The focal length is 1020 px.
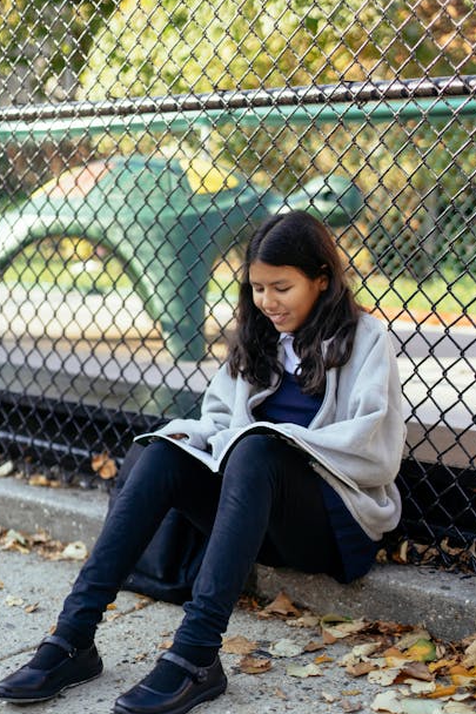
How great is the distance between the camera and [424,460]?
337cm

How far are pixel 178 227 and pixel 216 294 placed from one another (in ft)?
6.67

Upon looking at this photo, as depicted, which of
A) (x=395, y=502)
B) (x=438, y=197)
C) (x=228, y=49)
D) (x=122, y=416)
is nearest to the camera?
(x=395, y=502)

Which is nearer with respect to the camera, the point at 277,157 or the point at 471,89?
the point at 471,89

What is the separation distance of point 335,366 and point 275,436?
28 cm

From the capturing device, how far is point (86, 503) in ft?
13.0

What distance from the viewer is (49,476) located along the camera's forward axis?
4328 millimetres

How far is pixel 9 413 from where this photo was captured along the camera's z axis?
4.68m

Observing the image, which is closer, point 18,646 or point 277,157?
point 18,646

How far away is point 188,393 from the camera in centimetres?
406

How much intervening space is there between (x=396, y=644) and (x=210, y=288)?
3.77 meters

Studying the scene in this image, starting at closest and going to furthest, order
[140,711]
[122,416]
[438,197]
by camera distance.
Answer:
1. [140,711]
2. [122,416]
3. [438,197]

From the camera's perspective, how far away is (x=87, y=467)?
13.9ft

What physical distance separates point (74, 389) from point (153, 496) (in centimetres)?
162

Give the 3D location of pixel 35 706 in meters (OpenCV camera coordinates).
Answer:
(-0.53, 0.92, 2.69)

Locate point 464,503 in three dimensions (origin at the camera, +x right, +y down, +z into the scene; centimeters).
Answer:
(73, 47, 329)

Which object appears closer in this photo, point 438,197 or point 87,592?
point 87,592

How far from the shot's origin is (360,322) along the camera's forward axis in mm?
2981

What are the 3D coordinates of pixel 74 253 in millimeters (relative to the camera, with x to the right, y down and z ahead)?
(-699, -445, 4361)

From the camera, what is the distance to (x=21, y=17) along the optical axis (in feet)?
13.6

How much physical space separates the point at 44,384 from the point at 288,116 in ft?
6.23

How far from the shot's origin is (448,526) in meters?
3.22

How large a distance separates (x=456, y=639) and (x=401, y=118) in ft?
5.17
